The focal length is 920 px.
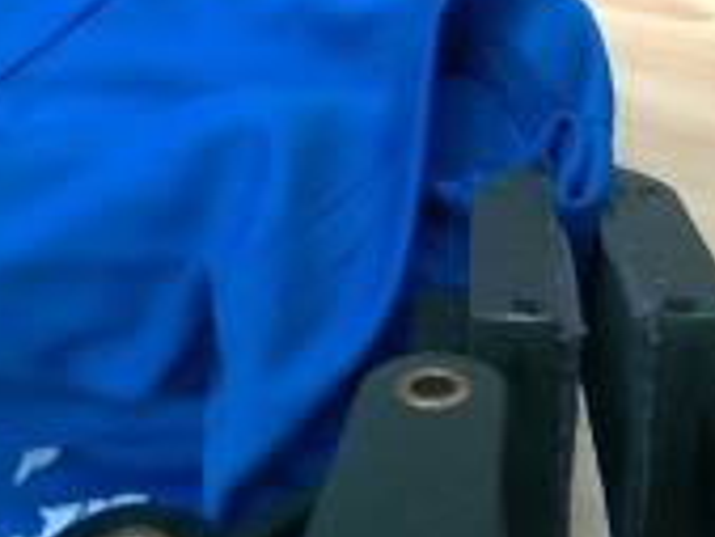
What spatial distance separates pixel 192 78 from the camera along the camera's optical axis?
22.2cm

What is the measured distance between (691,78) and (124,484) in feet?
0.459

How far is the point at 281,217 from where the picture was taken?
176mm

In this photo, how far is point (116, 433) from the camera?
176 mm

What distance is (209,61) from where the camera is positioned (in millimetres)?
224

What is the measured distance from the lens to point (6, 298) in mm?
184

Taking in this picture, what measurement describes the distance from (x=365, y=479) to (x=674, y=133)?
0.484ft

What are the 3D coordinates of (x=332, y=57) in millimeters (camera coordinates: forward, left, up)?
(214, 5, 49)

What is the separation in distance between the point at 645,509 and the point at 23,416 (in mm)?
132

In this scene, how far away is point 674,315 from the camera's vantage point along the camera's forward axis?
76 mm

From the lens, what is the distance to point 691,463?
0.077 metres

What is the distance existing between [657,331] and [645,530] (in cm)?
1.8

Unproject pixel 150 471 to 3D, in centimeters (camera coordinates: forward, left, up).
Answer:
(17.2, 3.5, -3.5)

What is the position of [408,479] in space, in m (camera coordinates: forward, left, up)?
(0.062, -0.004, -0.014)

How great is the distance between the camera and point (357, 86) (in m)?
0.208

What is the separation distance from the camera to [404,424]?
0.068m
